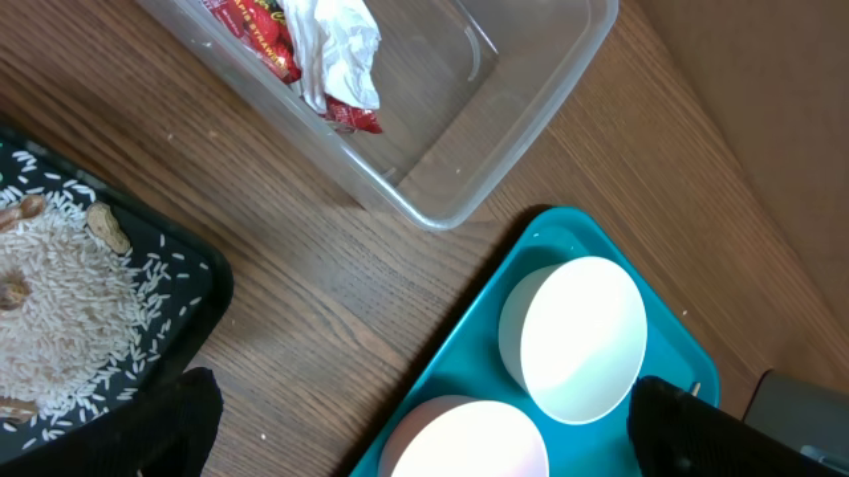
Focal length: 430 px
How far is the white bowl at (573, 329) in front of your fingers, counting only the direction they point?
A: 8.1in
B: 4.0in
A
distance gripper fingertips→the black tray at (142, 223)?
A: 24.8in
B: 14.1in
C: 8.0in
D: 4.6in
C
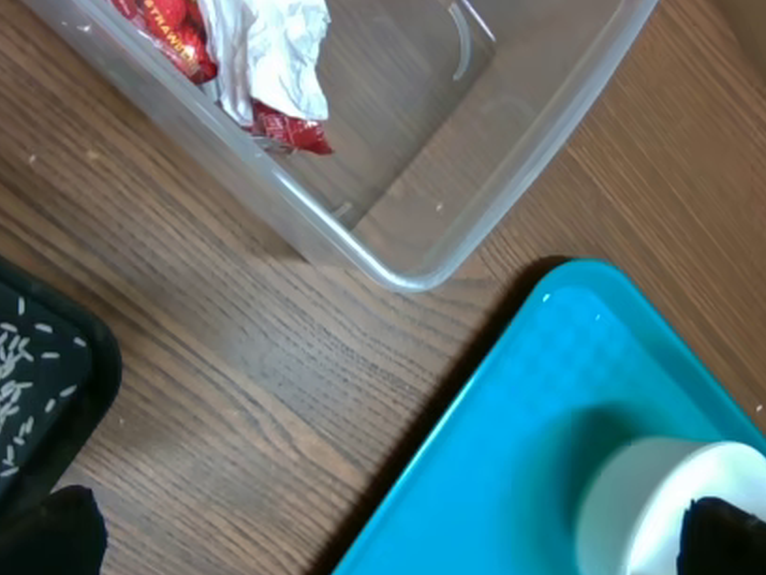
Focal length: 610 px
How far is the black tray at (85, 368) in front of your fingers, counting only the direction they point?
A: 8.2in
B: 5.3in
B
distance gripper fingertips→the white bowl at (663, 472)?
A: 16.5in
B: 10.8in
B
